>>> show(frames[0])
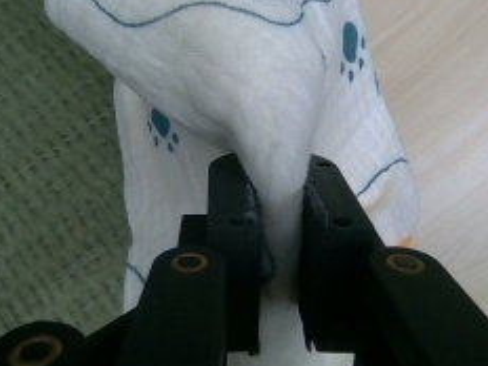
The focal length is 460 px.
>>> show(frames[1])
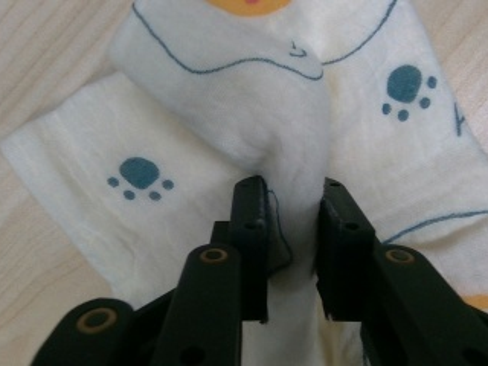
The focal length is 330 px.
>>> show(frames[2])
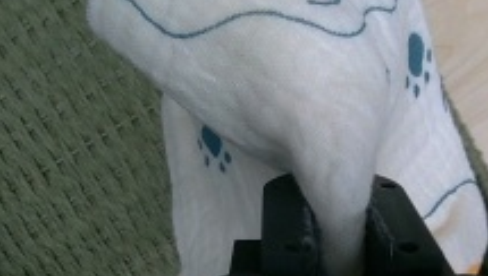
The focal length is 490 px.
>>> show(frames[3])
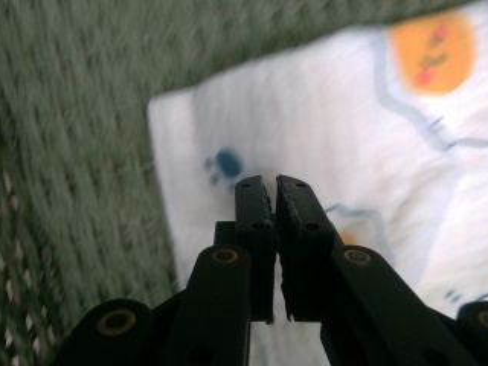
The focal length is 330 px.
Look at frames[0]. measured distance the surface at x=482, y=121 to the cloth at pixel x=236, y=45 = 0.28 meters.
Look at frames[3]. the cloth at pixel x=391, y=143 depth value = 0.12 meters.
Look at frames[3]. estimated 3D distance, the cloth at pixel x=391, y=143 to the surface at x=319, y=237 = 0.06 meters.
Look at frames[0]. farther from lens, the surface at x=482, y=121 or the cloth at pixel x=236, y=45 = The surface at x=482, y=121.
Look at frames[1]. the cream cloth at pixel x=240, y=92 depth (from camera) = 0.09 meters.
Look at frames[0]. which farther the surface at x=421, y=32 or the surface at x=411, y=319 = The surface at x=421, y=32.
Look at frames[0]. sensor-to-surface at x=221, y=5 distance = 0.09 meters.
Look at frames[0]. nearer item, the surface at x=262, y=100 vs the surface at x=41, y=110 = The surface at x=262, y=100.
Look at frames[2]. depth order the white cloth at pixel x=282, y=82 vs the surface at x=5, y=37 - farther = The surface at x=5, y=37.
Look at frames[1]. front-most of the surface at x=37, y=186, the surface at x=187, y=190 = The surface at x=187, y=190.
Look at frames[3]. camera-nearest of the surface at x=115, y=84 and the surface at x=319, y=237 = The surface at x=319, y=237.
